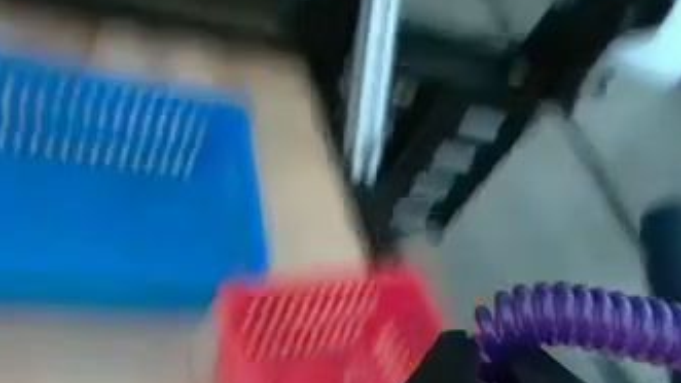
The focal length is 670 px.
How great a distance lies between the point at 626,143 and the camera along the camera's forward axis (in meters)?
2.589

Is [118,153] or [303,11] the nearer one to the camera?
[118,153]

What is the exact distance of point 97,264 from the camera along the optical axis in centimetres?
28.5

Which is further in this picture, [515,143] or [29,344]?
[515,143]

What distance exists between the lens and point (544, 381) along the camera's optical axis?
0.082 metres

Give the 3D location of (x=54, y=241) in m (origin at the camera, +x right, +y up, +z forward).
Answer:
(-0.136, -0.025, 0.335)

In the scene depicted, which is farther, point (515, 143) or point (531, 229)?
point (531, 229)

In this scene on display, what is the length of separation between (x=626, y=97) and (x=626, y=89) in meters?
0.084

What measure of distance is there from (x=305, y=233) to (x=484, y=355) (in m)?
0.314

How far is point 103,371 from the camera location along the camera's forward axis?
304 mm

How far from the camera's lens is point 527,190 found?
205.6 centimetres

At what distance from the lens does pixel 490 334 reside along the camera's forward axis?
0.331 feet

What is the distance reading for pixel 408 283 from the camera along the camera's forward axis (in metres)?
0.335

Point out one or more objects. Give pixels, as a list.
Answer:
- purple coil ring (638,332)

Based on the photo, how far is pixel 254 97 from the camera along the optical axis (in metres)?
0.467

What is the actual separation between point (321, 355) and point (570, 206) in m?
1.925

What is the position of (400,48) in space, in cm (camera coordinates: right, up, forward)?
(5.0, 11.5, 54.7)

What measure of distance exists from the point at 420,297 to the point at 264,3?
0.897 ft
